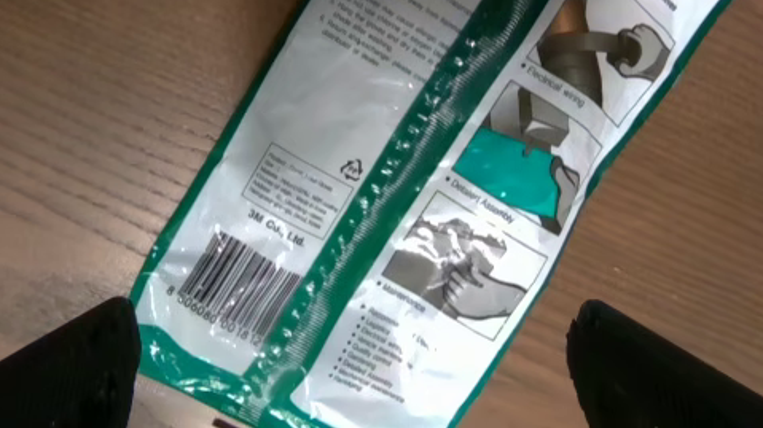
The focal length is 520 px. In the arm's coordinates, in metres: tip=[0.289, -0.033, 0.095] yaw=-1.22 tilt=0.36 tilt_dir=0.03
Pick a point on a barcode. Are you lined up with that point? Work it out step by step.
Barcode: at (239, 288)
Spot straight below the gripper: (318, 207)
Error right in the picture ≈ -0.029 m
Error up in the picture ≈ -0.031 m
Picture right, in the arm's axes = (cos(yaw), sin(yaw)) = (cos(-1.22), sin(-1.22)) = (0.344, -0.939)
Picture up, in the arm's axes = (-sin(yaw), cos(yaw)) = (0.939, 0.344)
Move = error right × picture right + error up × picture up = -0.029 × (0.344, -0.939) + (-0.031) × (0.939, 0.344) = (-0.039, 0.017) m
Target = tip + move = (0.289, -0.033) + (-0.039, 0.017) = (0.250, -0.016) m
Length of the move = √((-0.039)² + 0.017²) = 0.043 m
Lined up (within 0.02 m)? 0.043 ≥ 0.02, so no
